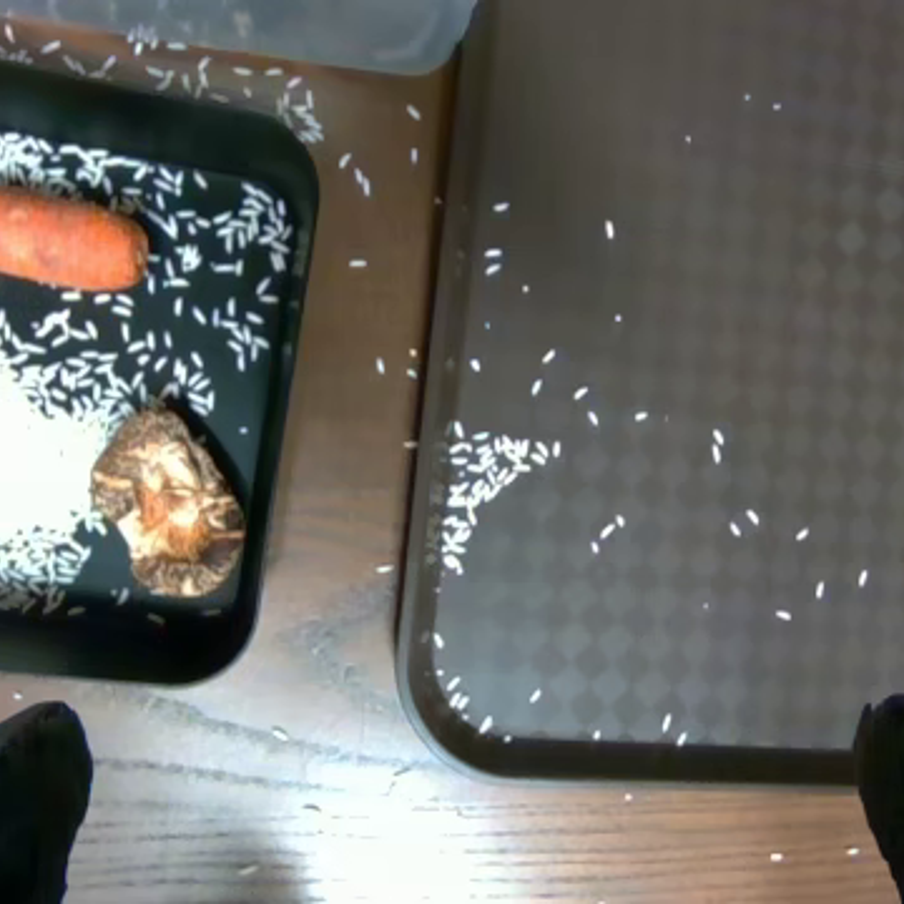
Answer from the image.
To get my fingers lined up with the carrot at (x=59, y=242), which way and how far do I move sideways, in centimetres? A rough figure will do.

Left: 13 centimeters.

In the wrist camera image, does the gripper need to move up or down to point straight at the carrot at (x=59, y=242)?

Up.

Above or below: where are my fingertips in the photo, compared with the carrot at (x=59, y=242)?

Below.

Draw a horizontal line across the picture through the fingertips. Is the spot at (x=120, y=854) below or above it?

Below.

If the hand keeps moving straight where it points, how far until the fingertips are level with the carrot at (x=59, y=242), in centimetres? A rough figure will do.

19 centimeters.

